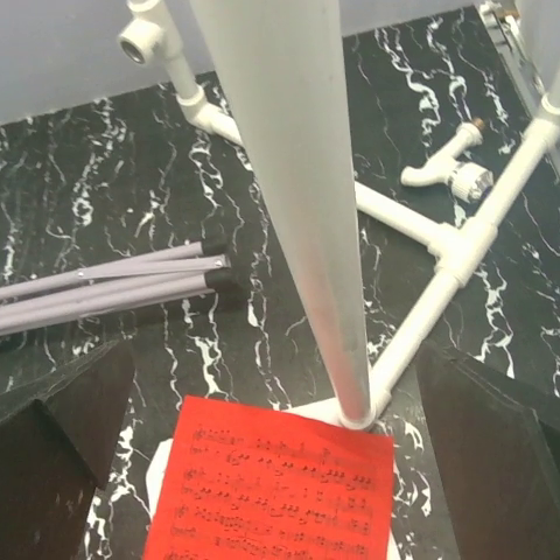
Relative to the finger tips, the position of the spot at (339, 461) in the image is lower.
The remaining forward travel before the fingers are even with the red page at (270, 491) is 6.8 cm.
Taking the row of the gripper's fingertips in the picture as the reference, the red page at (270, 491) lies below it.
